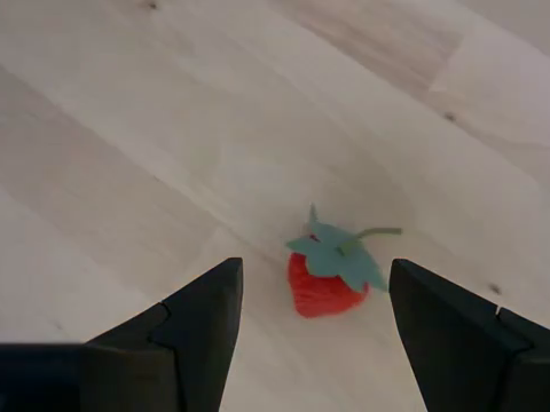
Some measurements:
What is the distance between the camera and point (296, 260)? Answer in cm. 15.2 centimetres.
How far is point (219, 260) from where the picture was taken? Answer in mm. 168 millimetres.
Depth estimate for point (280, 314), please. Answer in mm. 164 millimetres.
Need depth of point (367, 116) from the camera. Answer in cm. 16.7 centimetres.
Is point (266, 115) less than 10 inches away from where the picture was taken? Yes.
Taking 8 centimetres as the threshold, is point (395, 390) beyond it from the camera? Yes.
